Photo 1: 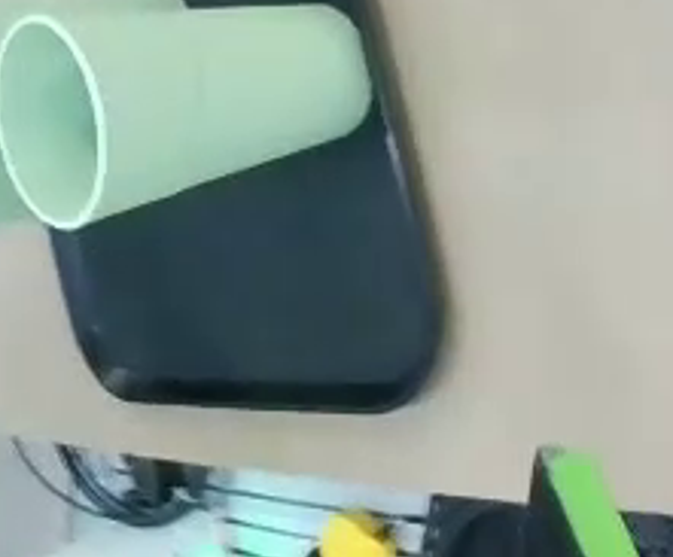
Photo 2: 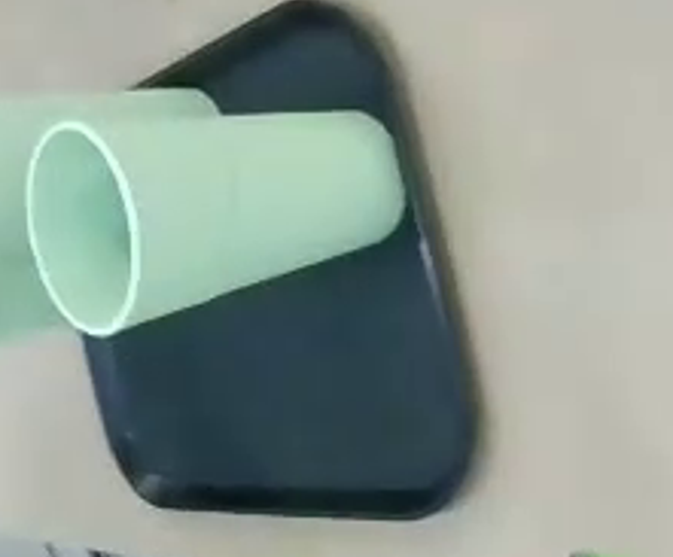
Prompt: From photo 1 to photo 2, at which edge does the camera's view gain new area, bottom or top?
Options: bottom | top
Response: top

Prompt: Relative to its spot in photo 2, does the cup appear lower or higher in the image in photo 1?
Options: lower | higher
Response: higher

